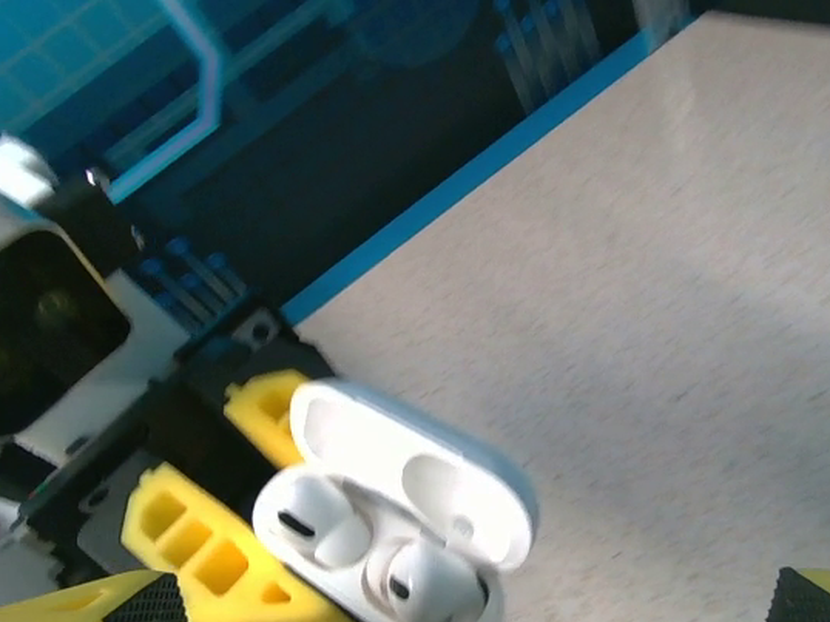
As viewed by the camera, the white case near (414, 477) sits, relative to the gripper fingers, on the left.
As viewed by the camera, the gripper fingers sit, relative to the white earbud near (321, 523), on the right.
